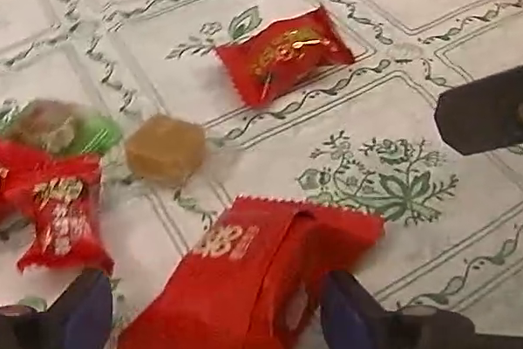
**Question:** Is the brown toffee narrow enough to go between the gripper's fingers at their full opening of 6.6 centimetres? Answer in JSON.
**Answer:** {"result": true}

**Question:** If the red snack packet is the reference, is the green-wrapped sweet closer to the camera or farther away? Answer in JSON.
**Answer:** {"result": "farther"}

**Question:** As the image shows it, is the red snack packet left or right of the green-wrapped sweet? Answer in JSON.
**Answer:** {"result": "right"}

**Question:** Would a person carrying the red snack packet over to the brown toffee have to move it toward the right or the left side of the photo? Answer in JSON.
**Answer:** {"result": "left"}

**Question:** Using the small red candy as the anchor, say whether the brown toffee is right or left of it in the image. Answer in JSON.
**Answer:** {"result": "right"}

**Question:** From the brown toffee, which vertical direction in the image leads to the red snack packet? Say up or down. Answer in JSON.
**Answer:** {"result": "down"}

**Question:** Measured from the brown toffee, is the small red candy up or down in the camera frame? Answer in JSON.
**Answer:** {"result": "down"}

